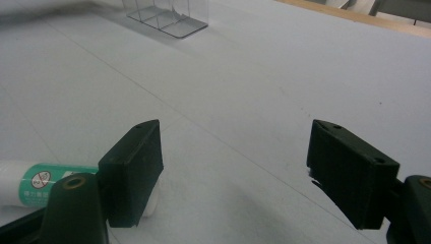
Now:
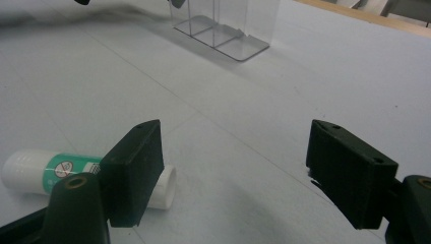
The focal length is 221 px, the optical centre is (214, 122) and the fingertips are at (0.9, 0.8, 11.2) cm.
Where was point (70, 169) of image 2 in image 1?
[48, 178]
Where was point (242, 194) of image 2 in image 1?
[226, 198]
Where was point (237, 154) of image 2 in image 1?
[222, 157]
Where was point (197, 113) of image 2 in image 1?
[182, 117]
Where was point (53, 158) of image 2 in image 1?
[30, 168]
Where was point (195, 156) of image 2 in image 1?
[179, 160]
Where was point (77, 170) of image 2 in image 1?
[55, 179]
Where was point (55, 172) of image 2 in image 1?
[32, 182]
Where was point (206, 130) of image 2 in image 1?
[191, 134]
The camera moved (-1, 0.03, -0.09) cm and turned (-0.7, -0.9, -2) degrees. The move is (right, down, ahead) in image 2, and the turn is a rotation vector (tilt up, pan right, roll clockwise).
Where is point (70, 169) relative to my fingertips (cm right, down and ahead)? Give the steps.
In image 1: (48, 178)
Lens distortion: small
Without the rotation = (48, 178) rotated by (0.7, 0.9, 2) degrees = (52, 169)
Disparity in x = 52 − 70 = -18 px
Pixels from centre = 52 − 214 = -162 px
Depth = (focal length × move right − pixels from centre × move ahead) ÷ disparity = (221 × (-1) − (-162) × (-0.09)) ÷ (-18) = (-221 − 14.58) ÷ (-18) = -235.58 ÷ (-18) = 13.1 cm
Right of the camera = (x − centre x) × depth ÷ focal length = (70 − 214) × 13.1 ÷ 221 = -8.5 cm
Down from the camera = (y − centre y) × depth ÷ focal length = (169 − 122) × 13.1 ÷ 221 = 2.8 cm
Offset = (right, down, depth) − fingertips = (-8.5, 2.8, 13.1) − (0.9, 0.8, 11.2) = (-9.4, 2.0, 1.9) cm
Would closing now pinch that exact spot? no
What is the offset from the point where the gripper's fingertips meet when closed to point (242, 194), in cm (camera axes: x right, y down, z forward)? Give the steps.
In image 1: (226, 198)
Lens distortion: small
Without the rotation = (226, 198) rotated by (0.7, 0.9, 2) degrees = (227, 195)
Disparity in x = 227 − 242 = -15 px
Pixels from centre = 227 − 214 = 13 px
Depth = (focal length × move right − pixels from centre × move ahead) ÷ disparity = (221 × (-1) − 13 × (-0.09)) ÷ (-15) = (-221 − (-1.17)) ÷ (-15) = -219.83 ÷ (-15) = 14.7 cm
Right of the camera = (x − centre x) × depth ÷ focal length = (242 − 214) × 14.7 ÷ 221 = 1.9 cm
Down from the camera = (y − centre y) × depth ÷ focal length = (194 − 122) × 14.7 ÷ 221 = 4.8 cm
Offset = (right, down, depth) − fingertips = (1.9, 4.8, 14.7) − (0.9, 0.8, 11.2) = (1.0, 4.0, 3.5) cm
Would closing now pinch that exact spot? no
